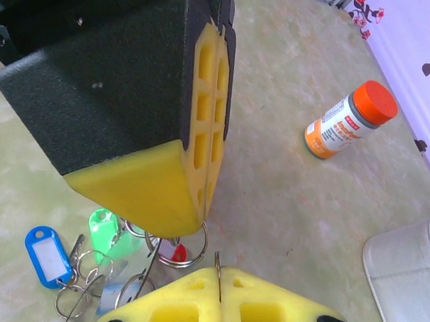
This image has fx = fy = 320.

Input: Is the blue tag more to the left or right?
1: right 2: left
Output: 2
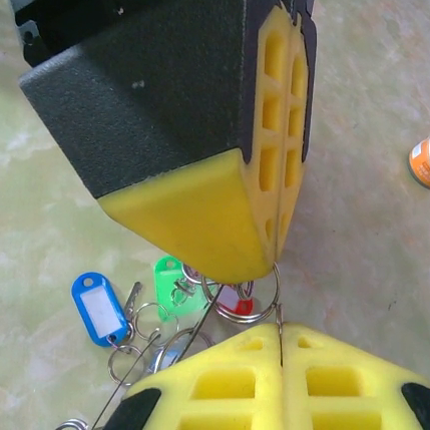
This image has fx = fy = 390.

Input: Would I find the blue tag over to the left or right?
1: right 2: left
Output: 2
